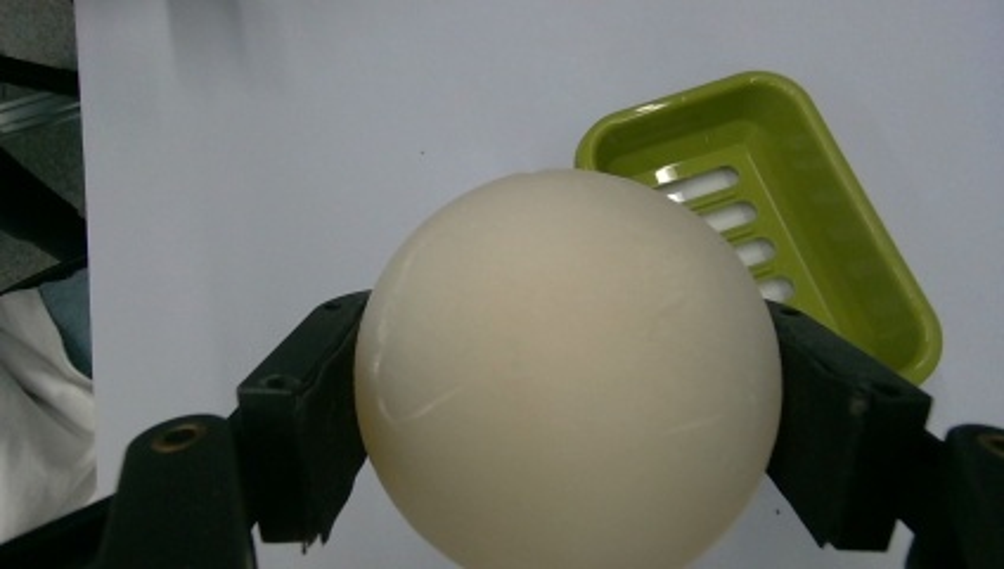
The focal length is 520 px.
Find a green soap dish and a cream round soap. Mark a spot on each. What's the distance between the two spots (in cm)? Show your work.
Green soap dish: pixel (725, 145), depth ≈ 21.9 cm
Cream round soap: pixel (569, 363), depth ≈ 7.0 cm
Gap in the image plane ≈ 11.1 cm
Depth gap = 21.9 - 7.0 = 14.9 cm
Straight-line distance = √(gap in the image plane² + depth gap²) = √(11.1² + 14.9²) = 18.6 cm
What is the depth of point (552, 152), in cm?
24.2
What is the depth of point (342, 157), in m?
0.26
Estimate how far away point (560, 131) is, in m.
0.24
